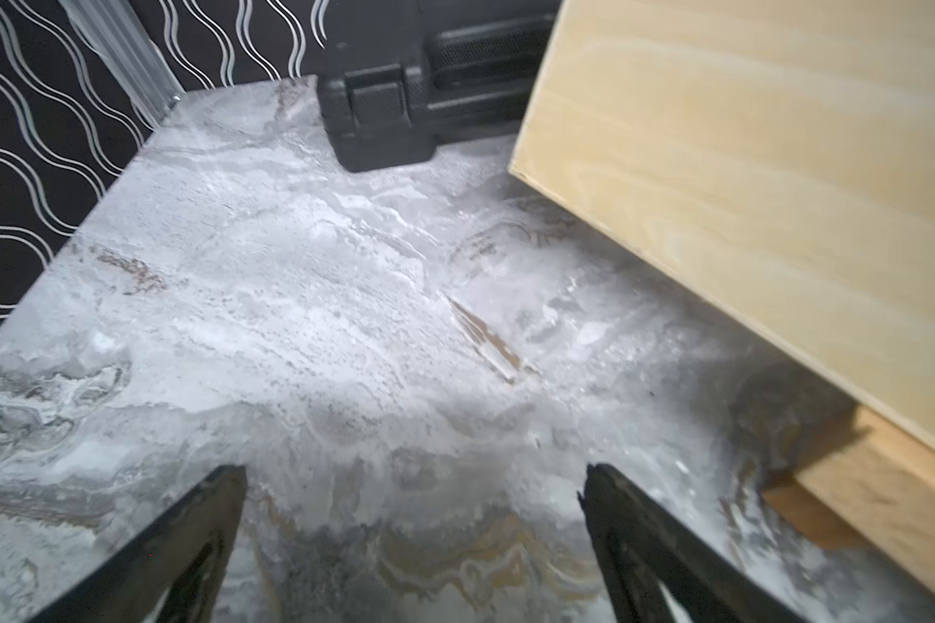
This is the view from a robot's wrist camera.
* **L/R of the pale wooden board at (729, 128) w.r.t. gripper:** Right
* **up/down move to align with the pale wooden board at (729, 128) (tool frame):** Up: 79mm
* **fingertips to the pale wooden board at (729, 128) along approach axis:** 44mm
